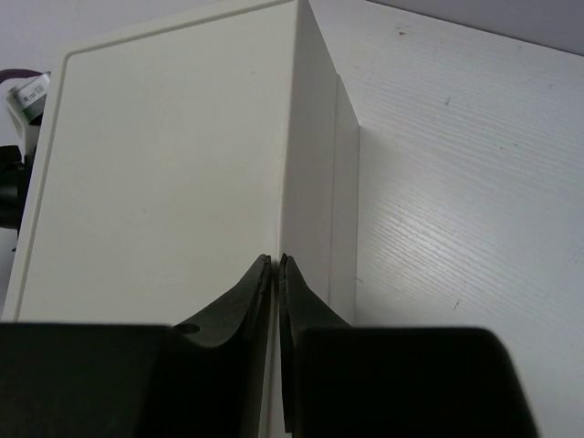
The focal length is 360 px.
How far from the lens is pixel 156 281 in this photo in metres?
0.160

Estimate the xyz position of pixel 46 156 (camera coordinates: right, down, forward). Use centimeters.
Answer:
(-14.0, -3.9, 20.2)

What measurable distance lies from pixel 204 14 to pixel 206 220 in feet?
0.356

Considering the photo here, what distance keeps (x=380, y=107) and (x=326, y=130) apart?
0.126 meters

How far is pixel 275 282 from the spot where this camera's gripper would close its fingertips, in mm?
39

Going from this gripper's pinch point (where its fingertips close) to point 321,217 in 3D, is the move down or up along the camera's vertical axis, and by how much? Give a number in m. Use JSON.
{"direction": "up", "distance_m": 0.020}

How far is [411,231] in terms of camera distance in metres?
0.278

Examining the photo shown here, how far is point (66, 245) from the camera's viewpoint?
0.184m

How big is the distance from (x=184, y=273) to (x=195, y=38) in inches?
4.62

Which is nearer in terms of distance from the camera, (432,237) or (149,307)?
(149,307)

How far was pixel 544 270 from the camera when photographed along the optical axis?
24.2 centimetres

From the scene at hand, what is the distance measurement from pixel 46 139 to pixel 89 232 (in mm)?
71

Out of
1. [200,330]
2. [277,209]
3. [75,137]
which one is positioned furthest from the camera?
[75,137]

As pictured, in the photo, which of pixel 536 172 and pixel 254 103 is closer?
pixel 254 103

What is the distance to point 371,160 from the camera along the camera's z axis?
0.986 feet

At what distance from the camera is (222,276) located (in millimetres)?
149

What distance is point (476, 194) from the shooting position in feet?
0.875

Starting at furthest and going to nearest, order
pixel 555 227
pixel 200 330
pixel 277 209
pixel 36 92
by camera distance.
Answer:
pixel 36 92 → pixel 555 227 → pixel 277 209 → pixel 200 330

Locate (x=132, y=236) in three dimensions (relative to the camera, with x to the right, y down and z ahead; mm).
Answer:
(-76, 6, 169)

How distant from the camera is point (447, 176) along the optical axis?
276 mm

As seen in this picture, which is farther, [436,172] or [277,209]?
[436,172]

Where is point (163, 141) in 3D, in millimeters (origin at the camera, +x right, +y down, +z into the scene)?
(-63, -40, 173)

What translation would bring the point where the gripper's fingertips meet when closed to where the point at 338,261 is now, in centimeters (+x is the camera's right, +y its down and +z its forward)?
(3.6, 0.7, 7.7)

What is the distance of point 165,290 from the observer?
0.517 ft

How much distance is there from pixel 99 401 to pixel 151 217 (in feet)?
0.483

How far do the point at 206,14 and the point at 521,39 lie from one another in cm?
25.0

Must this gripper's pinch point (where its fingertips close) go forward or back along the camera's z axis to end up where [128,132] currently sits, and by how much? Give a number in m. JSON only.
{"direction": "forward", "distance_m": 0.034}
